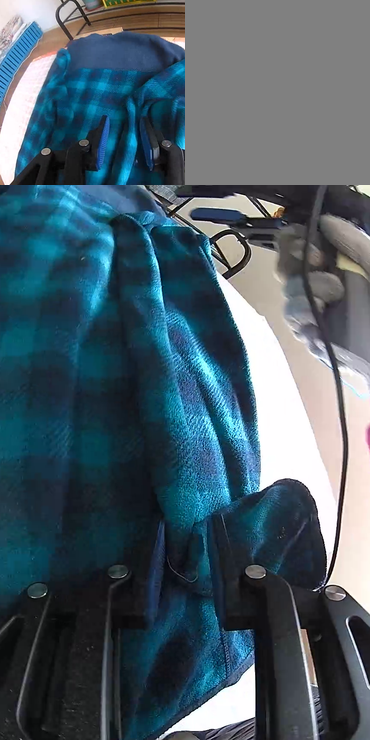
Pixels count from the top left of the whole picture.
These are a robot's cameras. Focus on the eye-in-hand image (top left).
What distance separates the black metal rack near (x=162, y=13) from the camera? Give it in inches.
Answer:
29.2 in.
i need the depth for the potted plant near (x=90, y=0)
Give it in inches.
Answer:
28.8 in.
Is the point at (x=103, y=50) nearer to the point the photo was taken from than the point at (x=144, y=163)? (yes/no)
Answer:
No.
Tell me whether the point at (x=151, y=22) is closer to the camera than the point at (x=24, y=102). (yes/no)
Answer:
No.
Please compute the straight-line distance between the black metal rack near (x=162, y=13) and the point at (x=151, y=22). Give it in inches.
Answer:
5.7 in.
